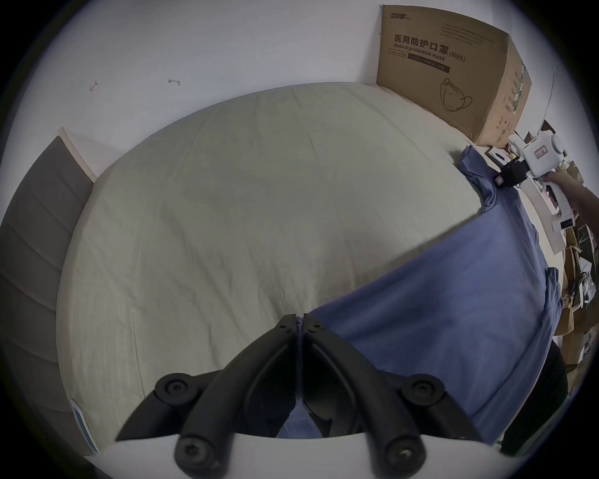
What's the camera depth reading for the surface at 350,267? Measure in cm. 16.8 cm.
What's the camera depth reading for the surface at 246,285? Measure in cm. 16.4 cm.
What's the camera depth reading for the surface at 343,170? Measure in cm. 23.9 cm.
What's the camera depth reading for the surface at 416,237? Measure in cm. 17.9 cm.
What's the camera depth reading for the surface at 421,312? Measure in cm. 14.3 cm.
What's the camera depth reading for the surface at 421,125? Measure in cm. 34.3 cm.
